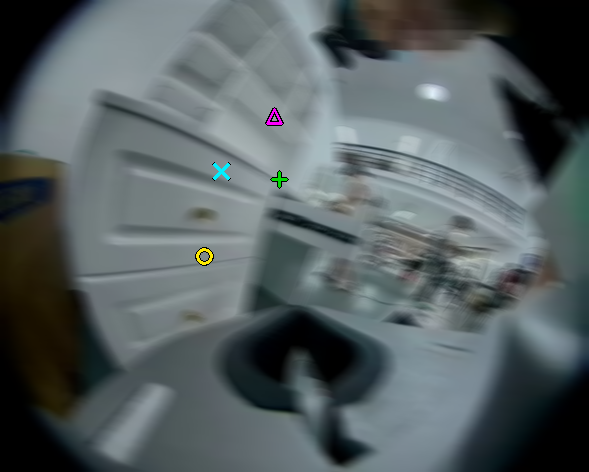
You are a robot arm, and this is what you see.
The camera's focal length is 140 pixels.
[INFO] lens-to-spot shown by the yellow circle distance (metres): 0.234
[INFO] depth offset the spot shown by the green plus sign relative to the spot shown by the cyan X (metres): 0.136
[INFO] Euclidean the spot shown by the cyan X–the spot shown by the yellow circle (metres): 0.161
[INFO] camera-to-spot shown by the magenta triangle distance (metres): 0.675
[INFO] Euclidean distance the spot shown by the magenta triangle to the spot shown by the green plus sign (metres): 0.672
